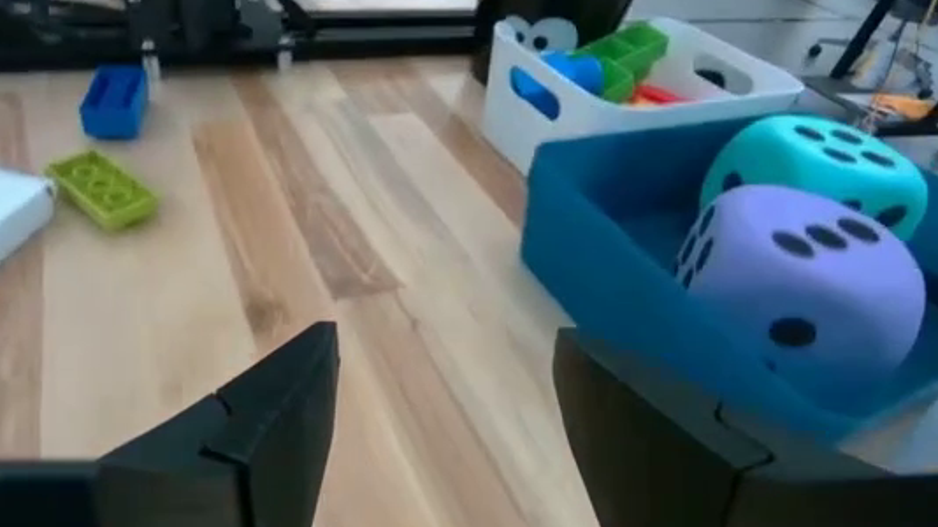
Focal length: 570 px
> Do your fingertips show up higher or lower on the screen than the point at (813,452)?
Higher
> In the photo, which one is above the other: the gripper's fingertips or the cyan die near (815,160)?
The cyan die near (815,160)
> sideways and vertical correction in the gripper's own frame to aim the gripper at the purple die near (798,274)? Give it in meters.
0.152 m right, 0.033 m down
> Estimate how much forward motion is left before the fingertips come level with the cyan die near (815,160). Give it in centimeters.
20.8 cm
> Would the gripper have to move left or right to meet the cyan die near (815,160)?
Right
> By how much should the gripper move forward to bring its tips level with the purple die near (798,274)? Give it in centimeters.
11.4 cm
